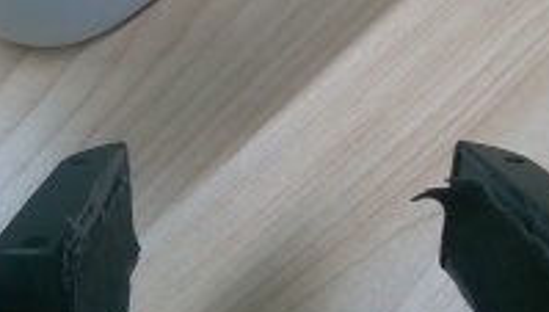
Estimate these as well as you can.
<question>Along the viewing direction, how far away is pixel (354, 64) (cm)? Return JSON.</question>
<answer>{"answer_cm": 16.4}</answer>
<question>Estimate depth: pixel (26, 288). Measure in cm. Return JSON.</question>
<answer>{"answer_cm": 7.2}</answer>
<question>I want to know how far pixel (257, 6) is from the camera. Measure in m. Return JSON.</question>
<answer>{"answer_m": 0.167}</answer>
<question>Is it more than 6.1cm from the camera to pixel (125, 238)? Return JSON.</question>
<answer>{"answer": true}</answer>
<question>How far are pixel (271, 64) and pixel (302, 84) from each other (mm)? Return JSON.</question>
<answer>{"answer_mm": 10}</answer>
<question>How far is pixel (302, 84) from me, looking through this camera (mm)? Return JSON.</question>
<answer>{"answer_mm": 161}</answer>
